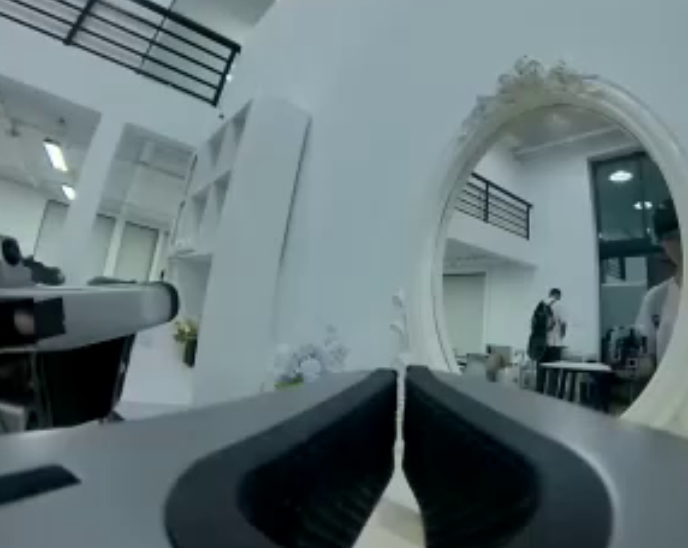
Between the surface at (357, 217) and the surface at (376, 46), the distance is 59 cm.
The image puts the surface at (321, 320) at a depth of 102 cm.
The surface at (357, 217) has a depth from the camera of 95 cm.
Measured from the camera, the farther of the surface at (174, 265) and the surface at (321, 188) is the surface at (174, 265).
